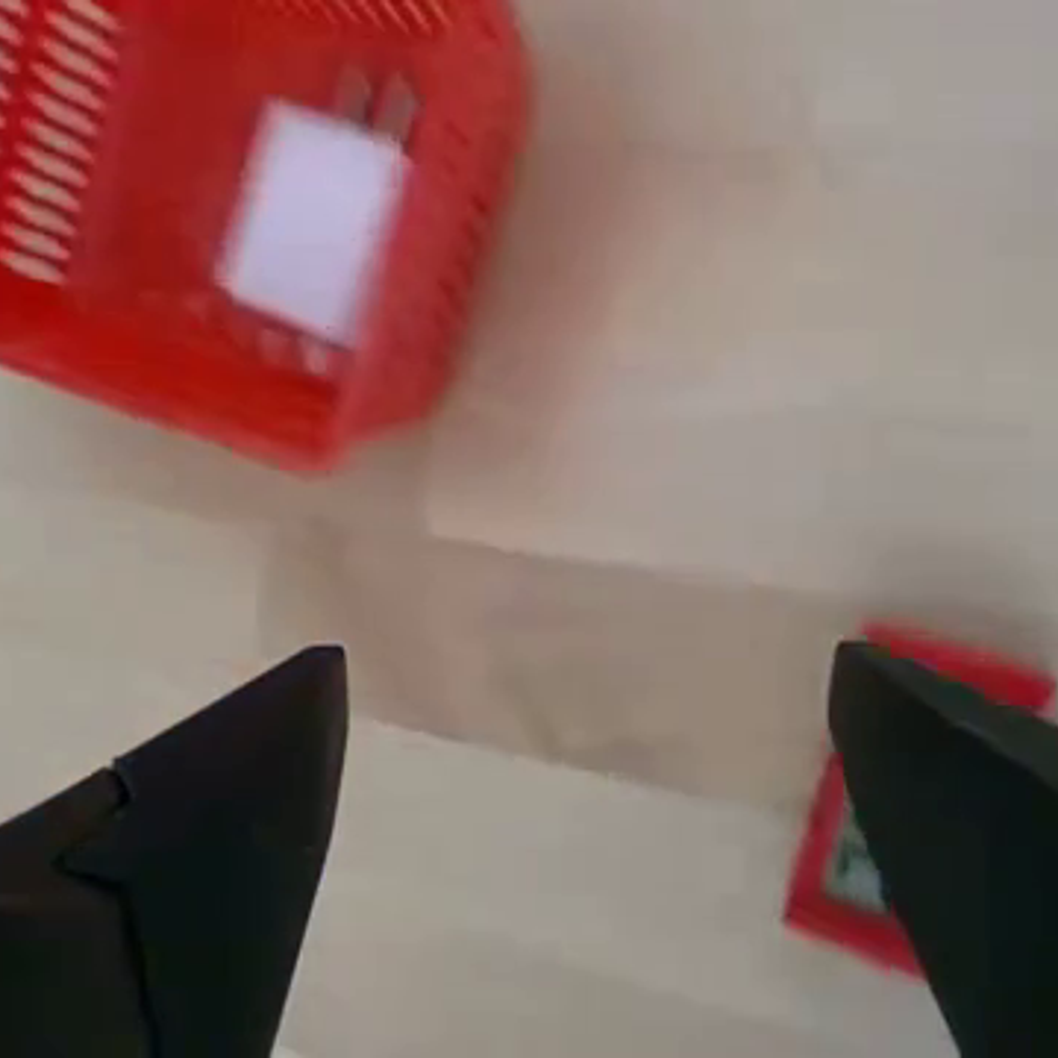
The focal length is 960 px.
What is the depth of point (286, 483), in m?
0.25
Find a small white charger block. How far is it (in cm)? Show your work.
Pixel: (327, 171)
Edge pixels: (282, 318), (342, 121)
Span in the image = √((342 − 282)² + (318 − 121)²) = 206 px
True span ≈ 4.5 cm
Depth = focal length × true span / span in the image = 960 × 4.5 / 206 = 21.0 cm
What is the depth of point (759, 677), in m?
0.20
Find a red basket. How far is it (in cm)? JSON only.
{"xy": [74, 107], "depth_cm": 25.8}
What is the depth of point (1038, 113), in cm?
18.1
